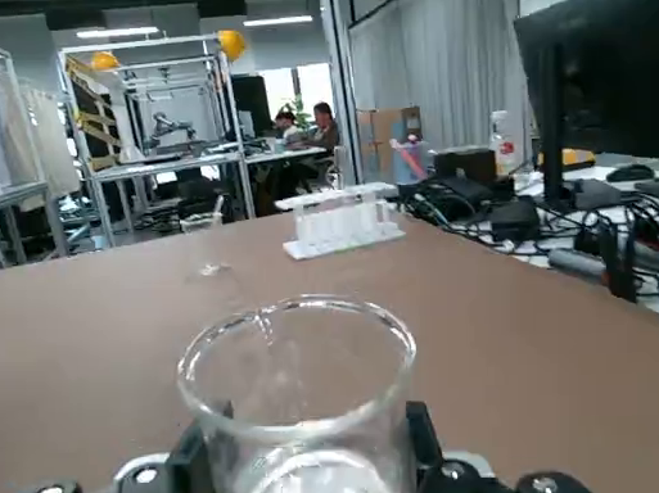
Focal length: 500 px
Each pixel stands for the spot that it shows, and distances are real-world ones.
I want to know how far the point at (226, 372) is from the point at (650, 108).
Roughly 0.961 m.
Where along the depth axis is the point at (190, 290), counting from the camera?
Roughly 0.812 m.
camera to the point at (163, 423) distance pls
Roughly 0.446 m.
how far past the point at (595, 292) is the point at (650, 108), depth-wise
Roughly 0.266 m.
So how far is the point at (596, 242) from the point at (519, 257)?
Roughly 0.132 m.
Along the camera's depth axis, how much farther is the point at (519, 257) than the point at (226, 372)?
Roughly 0.618 m.
The point at (596, 242) is how far from the camera?
Roughly 0.645 m.
how far between the point at (190, 290) and the point at (163, 423)
Roughly 0.383 m.
